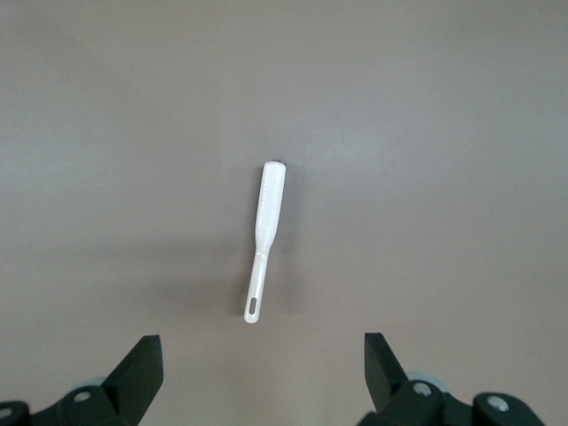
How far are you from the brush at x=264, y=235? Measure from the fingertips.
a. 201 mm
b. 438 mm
b
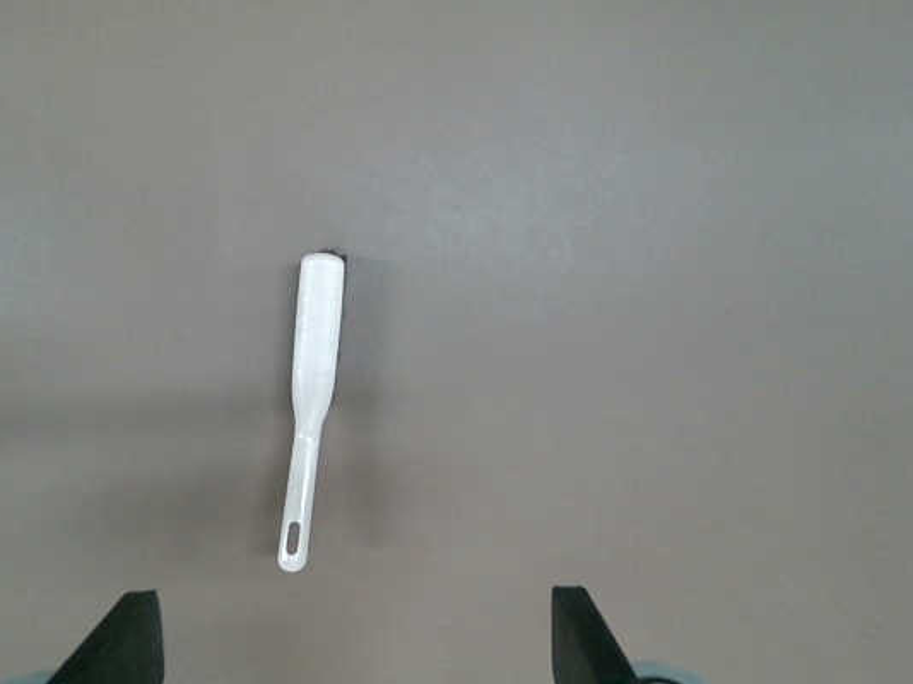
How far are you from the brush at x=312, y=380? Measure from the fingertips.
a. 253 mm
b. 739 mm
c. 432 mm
c
